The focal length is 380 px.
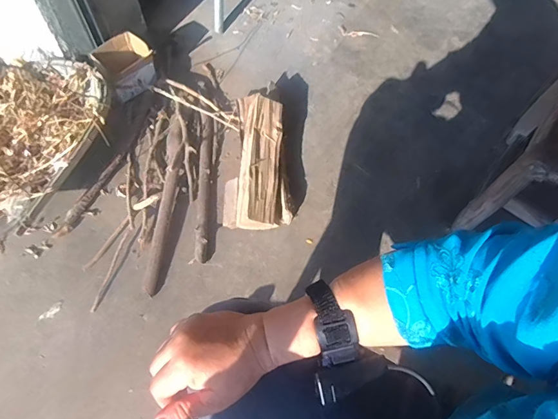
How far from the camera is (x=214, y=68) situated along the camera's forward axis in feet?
3.913

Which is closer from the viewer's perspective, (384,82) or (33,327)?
(33,327)

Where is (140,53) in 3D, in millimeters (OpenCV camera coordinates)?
(-395, -445, 1074)

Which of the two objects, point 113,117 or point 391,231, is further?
point 113,117

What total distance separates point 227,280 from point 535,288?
678mm

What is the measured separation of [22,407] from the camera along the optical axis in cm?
72.5

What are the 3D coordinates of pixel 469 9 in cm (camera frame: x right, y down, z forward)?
(71.5, -75.2, 141.8)

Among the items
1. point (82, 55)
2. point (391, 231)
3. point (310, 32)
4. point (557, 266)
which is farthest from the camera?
point (310, 32)

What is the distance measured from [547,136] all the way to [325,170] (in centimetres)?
48.2

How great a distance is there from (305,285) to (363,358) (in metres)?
0.503

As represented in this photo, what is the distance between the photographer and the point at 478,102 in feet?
3.914

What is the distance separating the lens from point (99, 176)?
0.958 m

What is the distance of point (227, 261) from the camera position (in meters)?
0.868

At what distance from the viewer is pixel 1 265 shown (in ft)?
2.817

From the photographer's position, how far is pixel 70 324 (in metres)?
0.797

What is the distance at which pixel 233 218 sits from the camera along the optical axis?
875 millimetres

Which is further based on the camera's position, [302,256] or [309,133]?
[309,133]

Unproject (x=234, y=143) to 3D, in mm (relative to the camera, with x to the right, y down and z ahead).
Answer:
(-122, -183, 1046)

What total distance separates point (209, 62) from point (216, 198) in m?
0.518

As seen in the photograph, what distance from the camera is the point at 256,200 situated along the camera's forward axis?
0.841 m

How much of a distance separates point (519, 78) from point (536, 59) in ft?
0.470

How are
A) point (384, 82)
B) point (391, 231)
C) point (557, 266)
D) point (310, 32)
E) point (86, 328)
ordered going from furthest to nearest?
point (310, 32) → point (384, 82) → point (391, 231) → point (86, 328) → point (557, 266)

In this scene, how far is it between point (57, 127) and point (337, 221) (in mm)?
728
